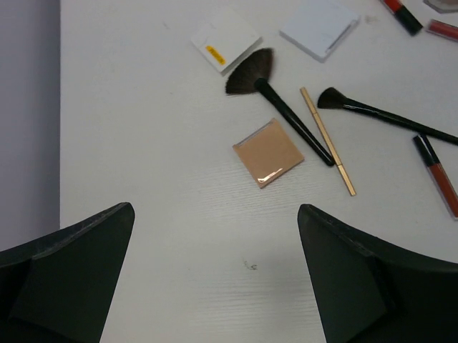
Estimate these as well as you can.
The long black brush near (x=248, y=78): nearer than 19 centimeters to the end effector's fingertips?
=> no
sideways move needed to align with the red lip gloss near (x=401, y=13), in cm? Leave out the unit. Positive means left.
=> -22.5
If we only count the gripper's forward direction, how far is the red lip gloss near (x=401, y=13) from the fingertips, in cm? Leave out the unit.
=> 29.9
